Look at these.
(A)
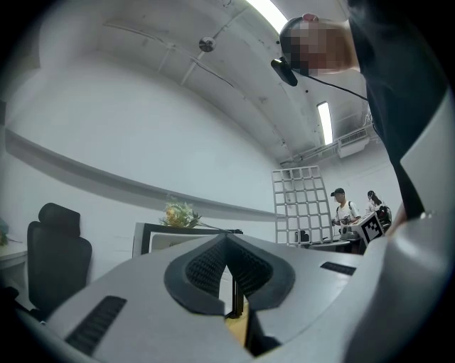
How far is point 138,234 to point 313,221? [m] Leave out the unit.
3.55
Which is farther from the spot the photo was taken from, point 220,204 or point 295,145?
point 295,145
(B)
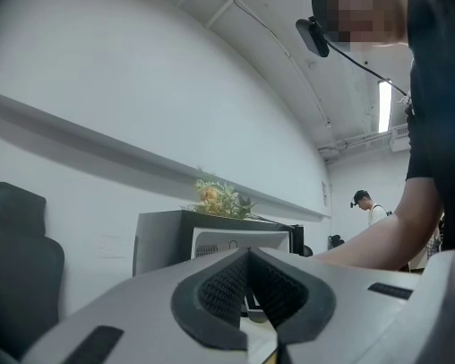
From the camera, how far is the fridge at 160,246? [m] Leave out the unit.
0.22
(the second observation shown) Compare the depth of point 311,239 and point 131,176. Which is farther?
point 311,239
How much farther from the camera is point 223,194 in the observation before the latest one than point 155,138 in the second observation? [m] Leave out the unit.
0.52
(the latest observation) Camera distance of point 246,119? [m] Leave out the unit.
1.15
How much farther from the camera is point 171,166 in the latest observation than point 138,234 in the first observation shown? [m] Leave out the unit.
0.44
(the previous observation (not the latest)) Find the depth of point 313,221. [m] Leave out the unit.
2.38
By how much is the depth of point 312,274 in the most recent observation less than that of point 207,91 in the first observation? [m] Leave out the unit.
1.36
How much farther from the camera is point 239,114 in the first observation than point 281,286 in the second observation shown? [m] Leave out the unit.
1.72
